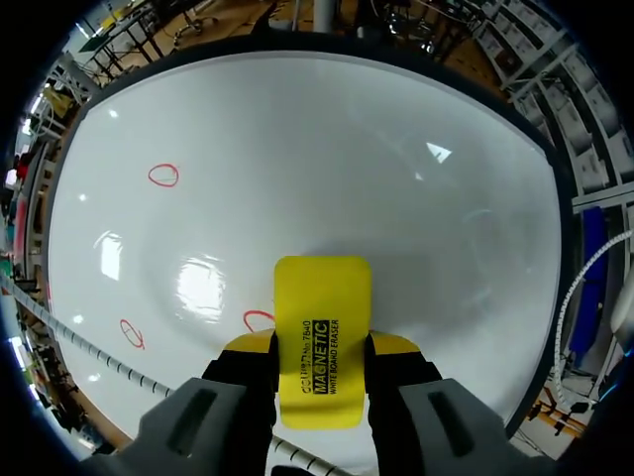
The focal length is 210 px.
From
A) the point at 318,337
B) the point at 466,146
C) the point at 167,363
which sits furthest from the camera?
the point at 466,146

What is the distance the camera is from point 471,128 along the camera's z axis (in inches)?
6.01

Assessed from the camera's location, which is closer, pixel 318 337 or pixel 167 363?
pixel 318 337

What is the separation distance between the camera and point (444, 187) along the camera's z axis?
0.146 metres

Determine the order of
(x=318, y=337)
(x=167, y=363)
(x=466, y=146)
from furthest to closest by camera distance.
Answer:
1. (x=466, y=146)
2. (x=167, y=363)
3. (x=318, y=337)

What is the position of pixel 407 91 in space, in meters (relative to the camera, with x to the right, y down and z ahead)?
(0.083, -0.147, 0.152)

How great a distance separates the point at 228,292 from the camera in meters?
0.134

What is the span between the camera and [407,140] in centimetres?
14.8

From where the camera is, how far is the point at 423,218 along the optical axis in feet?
0.471

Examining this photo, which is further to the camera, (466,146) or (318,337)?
(466,146)

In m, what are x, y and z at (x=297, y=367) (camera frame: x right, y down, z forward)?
(-0.012, 0.059, 0.085)

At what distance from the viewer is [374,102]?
14.9 centimetres

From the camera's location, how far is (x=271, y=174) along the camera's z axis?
5.55 inches

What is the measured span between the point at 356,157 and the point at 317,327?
0.390 feet

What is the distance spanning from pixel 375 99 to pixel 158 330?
0.918 feet

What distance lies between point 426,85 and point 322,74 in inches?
4.36

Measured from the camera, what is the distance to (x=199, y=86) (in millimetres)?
145

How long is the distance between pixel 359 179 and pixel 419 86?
138 mm

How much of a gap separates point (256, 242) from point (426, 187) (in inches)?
5.27

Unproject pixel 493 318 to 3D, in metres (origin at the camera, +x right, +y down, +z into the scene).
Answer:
(0.166, 0.074, 0.141)

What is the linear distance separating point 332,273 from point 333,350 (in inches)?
1.43

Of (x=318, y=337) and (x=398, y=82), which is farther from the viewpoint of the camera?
(x=398, y=82)

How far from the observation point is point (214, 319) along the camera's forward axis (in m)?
0.132
